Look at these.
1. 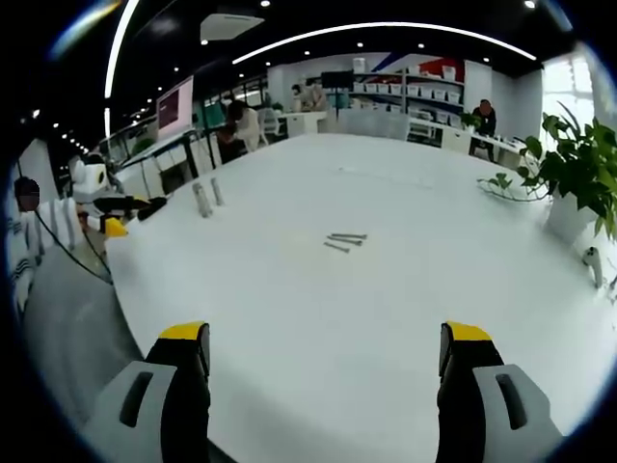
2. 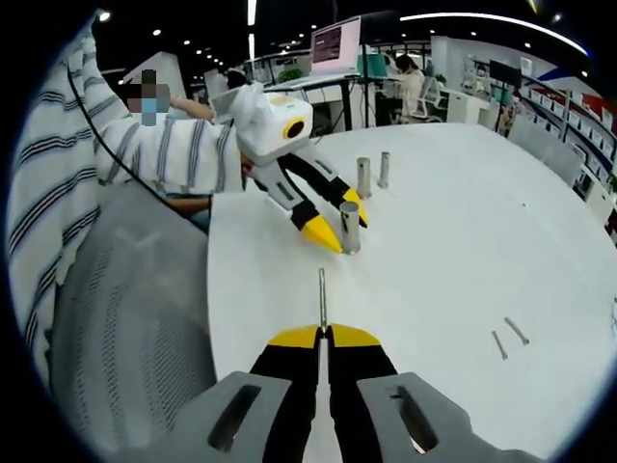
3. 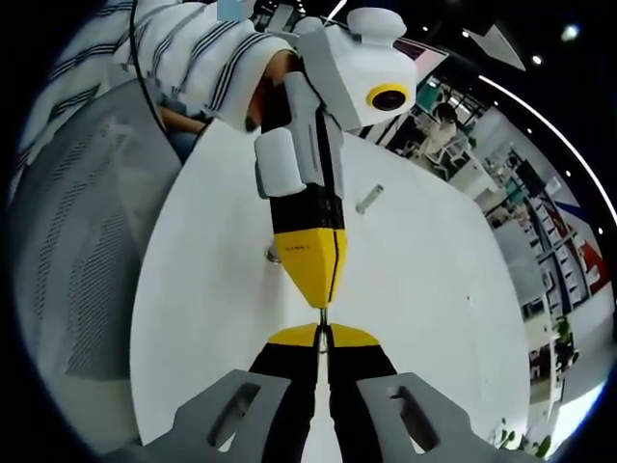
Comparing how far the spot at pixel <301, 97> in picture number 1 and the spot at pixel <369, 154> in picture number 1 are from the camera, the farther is the spot at pixel <301, 97> in picture number 1.
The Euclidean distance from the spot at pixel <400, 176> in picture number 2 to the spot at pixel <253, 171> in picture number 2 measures 27 cm.
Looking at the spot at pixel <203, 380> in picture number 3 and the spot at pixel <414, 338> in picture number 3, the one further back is the spot at pixel <414, 338> in picture number 3.
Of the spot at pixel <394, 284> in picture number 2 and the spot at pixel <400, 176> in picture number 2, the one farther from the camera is the spot at pixel <400, 176> in picture number 2.
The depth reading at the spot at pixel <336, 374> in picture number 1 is 15 cm.
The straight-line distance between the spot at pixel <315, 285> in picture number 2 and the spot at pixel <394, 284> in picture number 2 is 9 cm.
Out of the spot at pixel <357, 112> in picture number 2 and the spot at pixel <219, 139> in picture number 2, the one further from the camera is the spot at pixel <357, 112> in picture number 2.
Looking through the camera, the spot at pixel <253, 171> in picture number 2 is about 20 cm away.
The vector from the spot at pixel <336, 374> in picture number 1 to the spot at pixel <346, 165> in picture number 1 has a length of 54 cm.
